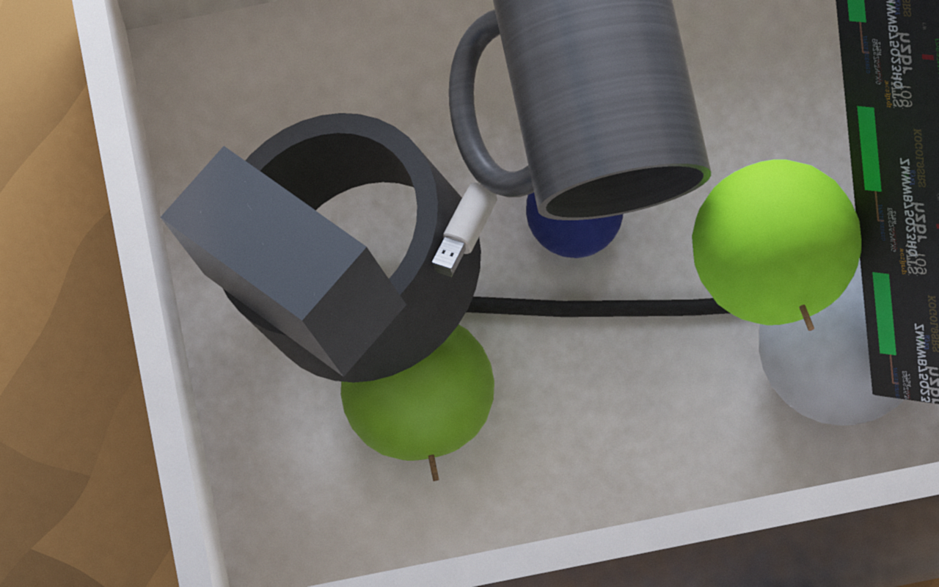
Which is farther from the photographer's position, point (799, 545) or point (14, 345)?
point (14, 345)

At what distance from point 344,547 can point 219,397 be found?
8.0cm

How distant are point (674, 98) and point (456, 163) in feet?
0.62

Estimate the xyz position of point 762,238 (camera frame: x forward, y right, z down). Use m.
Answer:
(1.497, 0.107, -0.020)

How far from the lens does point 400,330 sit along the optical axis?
5.092ft

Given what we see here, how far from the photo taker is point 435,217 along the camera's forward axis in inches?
60.71

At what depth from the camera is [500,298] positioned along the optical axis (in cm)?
164.2

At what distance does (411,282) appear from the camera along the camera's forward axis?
5.038 ft

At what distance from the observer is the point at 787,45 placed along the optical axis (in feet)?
5.49

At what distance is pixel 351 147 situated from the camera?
62.34 inches

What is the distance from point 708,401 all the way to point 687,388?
0.01 m

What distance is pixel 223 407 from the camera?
163.8 centimetres

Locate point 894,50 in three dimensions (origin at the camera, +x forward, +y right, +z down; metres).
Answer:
(1.490, 0.155, -0.089)

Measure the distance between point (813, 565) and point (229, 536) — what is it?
9.48 inches

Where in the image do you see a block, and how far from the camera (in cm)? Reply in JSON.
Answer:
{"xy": [284, 260], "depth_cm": 150.0}

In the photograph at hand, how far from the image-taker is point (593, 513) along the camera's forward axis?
5.328 feet

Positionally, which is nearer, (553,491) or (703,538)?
(703,538)

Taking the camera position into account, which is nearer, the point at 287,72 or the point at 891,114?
the point at 891,114

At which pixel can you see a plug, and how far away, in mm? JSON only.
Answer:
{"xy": [464, 228], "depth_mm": 1541}
